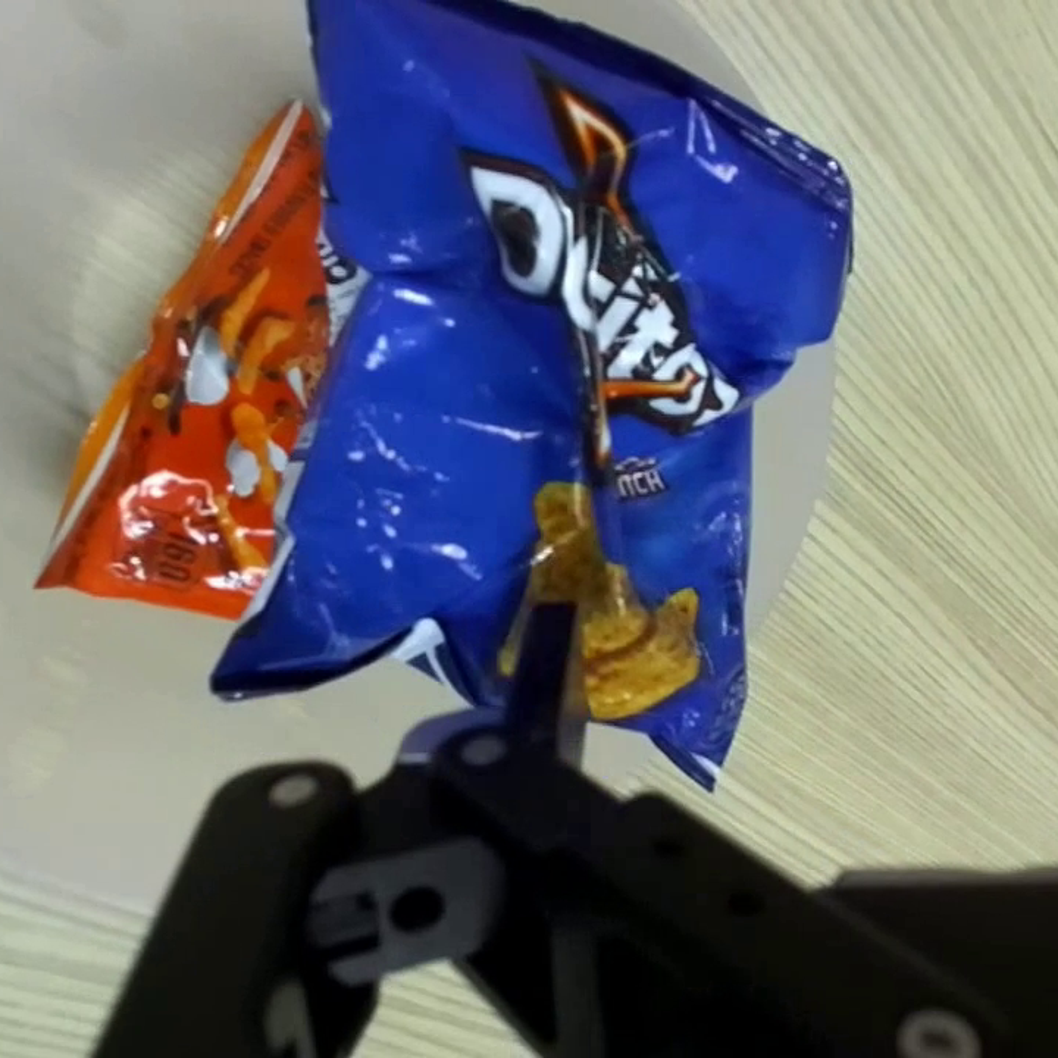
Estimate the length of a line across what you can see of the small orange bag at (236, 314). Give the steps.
Real size ≈ 11.6 cm
Endpoints: (141, 604), (305, 105)
Size in pixels = √((305 − 141)² + (604 − 105)²) = 525 px
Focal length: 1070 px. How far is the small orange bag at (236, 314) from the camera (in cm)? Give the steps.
Depth = focal length × real size / size in pixels = 1070 × 11.6 / 525 = 23.6 cm
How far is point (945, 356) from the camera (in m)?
0.369
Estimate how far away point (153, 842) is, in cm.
22.4
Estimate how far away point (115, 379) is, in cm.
25.5
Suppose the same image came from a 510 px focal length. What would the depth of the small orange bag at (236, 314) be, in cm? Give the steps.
Depth = focal length × real size / size in pixels = 510 × 11.6 / 525 = 11.3 cm
